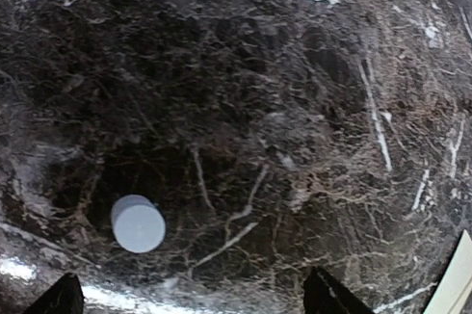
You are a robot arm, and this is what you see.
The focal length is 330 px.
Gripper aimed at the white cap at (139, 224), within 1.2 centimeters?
no
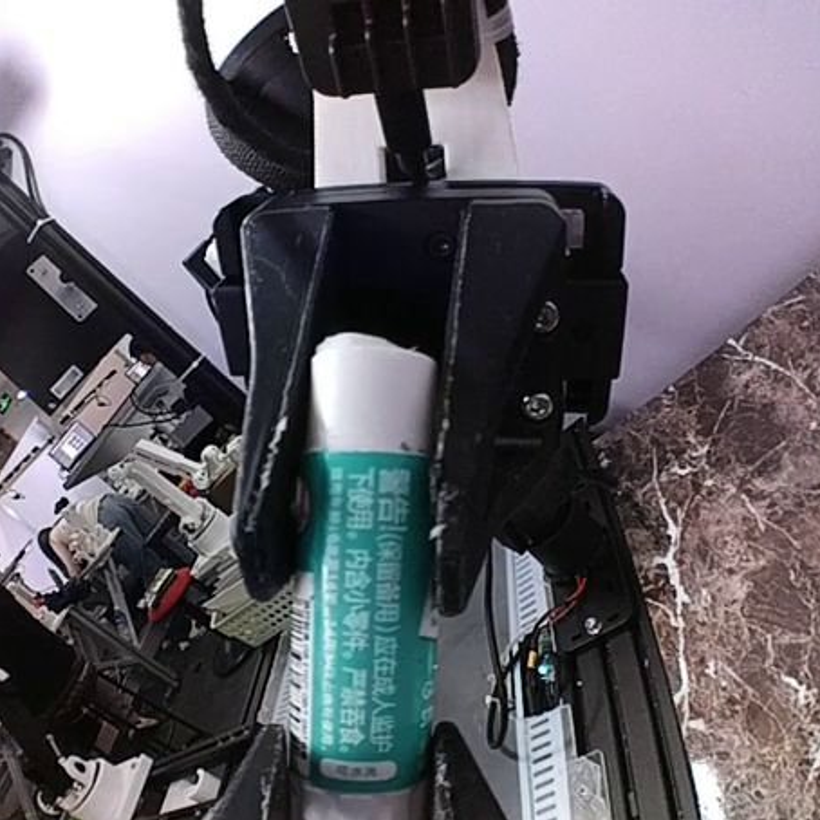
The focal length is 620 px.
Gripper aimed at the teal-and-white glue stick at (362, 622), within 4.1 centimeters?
yes
